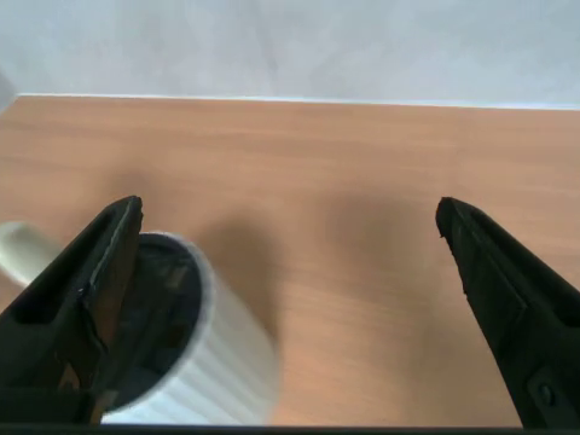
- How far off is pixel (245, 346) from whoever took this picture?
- 0.368 m
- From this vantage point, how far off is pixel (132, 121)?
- 0.826 m
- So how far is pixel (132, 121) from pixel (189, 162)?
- 0.241 m
